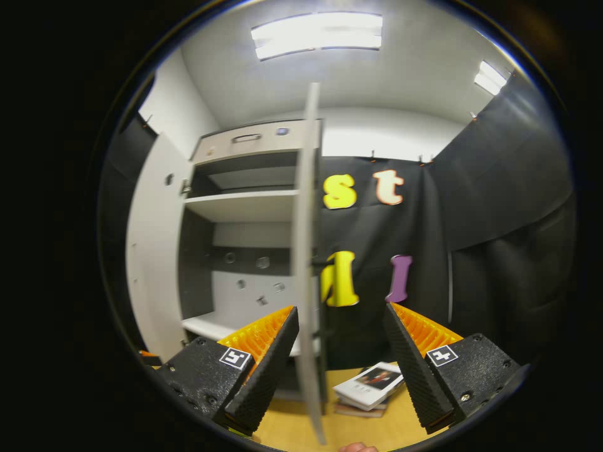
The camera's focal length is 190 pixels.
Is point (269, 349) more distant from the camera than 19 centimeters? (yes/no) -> No.
